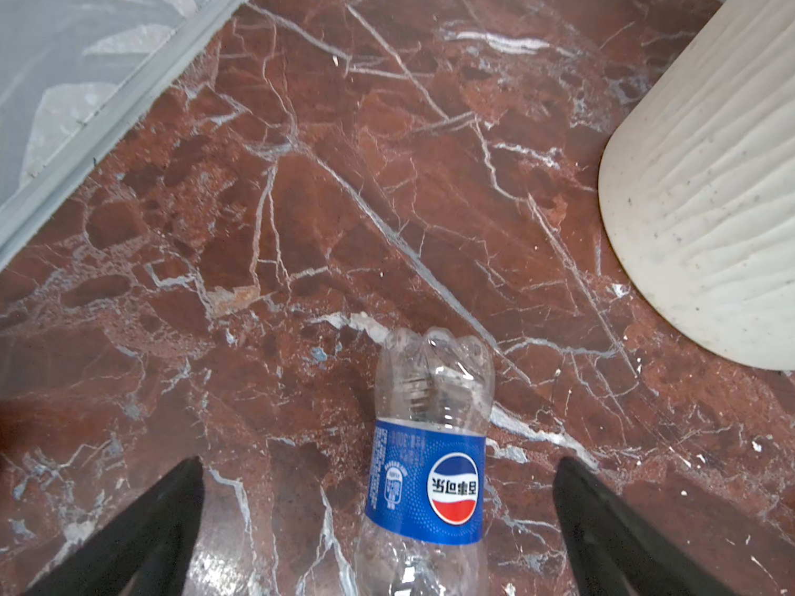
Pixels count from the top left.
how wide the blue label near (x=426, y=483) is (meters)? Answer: Somewhere near 0.052 m.
